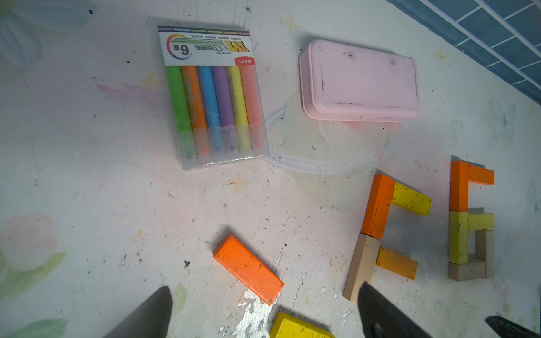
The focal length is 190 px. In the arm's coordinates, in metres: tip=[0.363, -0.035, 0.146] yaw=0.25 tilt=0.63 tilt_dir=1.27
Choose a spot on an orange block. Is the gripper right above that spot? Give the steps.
Orange block: pixel (234, 256)
Going straight down, the gripper lands at: (223, 233)
Error right in the image ≈ 0.009 m
Error up in the image ≈ -0.021 m
Image right, in the arm's axes = (cos(yaw), sin(yaw)) = (cos(0.25), sin(0.25)) = (0.969, 0.247)
Image up, in the arm's axes = (-sin(yaw), cos(yaw)) = (-0.247, 0.969)
Move = error right × image right + error up × image up = 0.009 × (0.969, 0.247) + (-0.021) × (-0.247, 0.969) = (0.014, -0.018) m
Target = tip + move = (0.363, -0.035) + (0.014, -0.018) = (0.377, -0.053) m
Distance to move = √(0.014² + (-0.018)²) = 0.023 m
Lined up (within 0.02 m)? 0.023 ≥ 0.02, so no
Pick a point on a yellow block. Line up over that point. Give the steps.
Yellow block: pixel (408, 198)
Going straight down, the gripper lands at: (223, 233)
Error right in the image ≈ 0.289 m
Error up in the image ≈ 0.033 m
Image right, in the arm's axes = (cos(yaw), sin(yaw)) = (cos(0.25), sin(0.25)) = (0.969, 0.247)
Image up, in the arm's axes = (-sin(yaw), cos(yaw)) = (-0.247, 0.969)
Move = error right × image right + error up × image up = 0.289 × (0.969, 0.247) + 0.033 × (-0.247, 0.969) = (0.272, 0.103) m
Target = tip + move = (0.363, -0.035) + (0.272, 0.103) = (0.635, 0.068) m
Distance to move = √(0.272² + 0.103²) = 0.291 m
Already lined up (within 0.02 m)? 0.291 ≥ 0.02, so no
